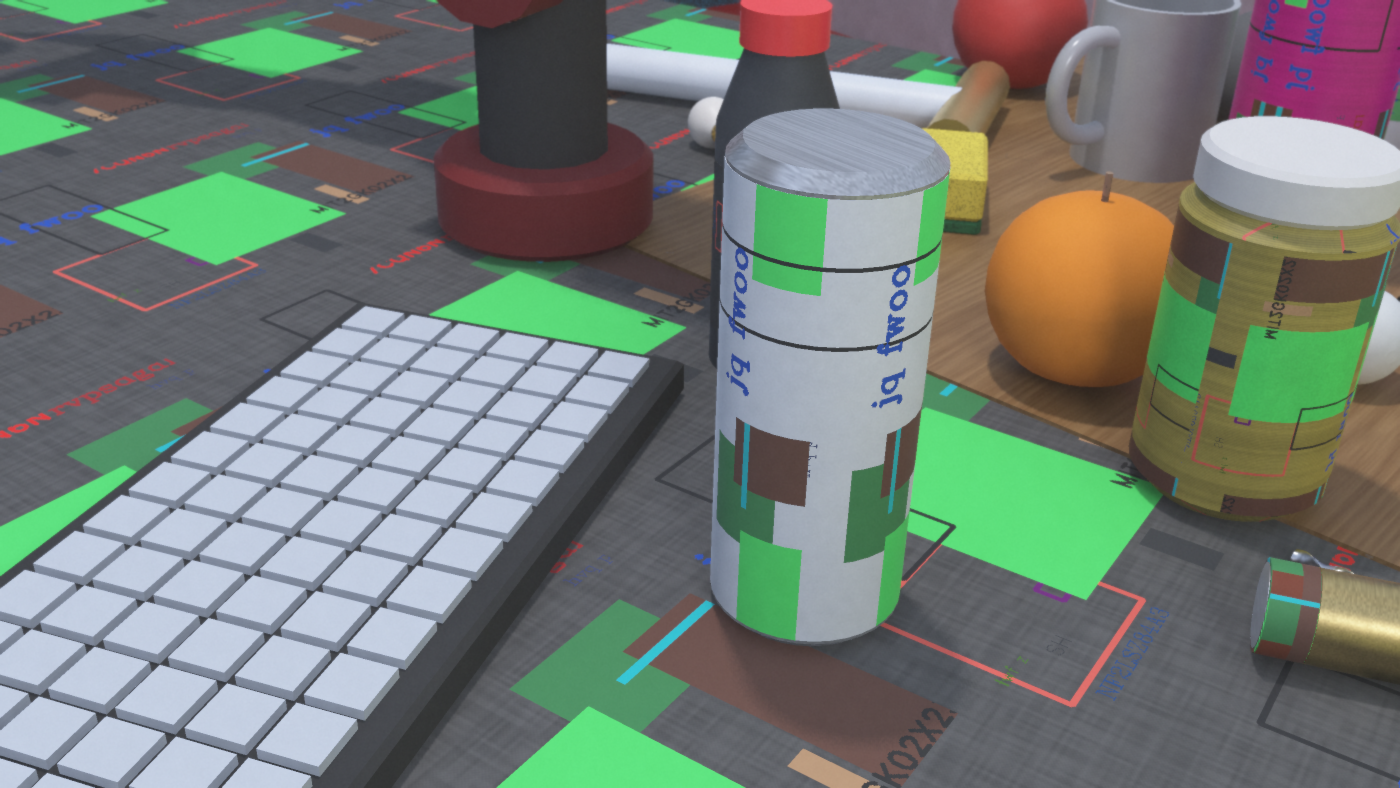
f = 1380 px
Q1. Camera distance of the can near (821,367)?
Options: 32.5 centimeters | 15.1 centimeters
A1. 32.5 centimeters

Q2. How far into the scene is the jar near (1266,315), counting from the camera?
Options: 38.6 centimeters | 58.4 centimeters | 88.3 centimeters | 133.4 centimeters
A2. 38.6 centimeters

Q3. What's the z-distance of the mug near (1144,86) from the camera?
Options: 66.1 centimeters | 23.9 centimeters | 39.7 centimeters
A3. 66.1 centimeters

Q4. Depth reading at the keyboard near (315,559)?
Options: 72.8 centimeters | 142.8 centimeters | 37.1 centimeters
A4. 37.1 centimeters

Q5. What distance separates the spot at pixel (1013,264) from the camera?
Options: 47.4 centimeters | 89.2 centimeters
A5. 47.4 centimeters

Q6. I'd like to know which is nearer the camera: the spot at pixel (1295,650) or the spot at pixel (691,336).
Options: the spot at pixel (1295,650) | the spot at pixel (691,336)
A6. the spot at pixel (1295,650)

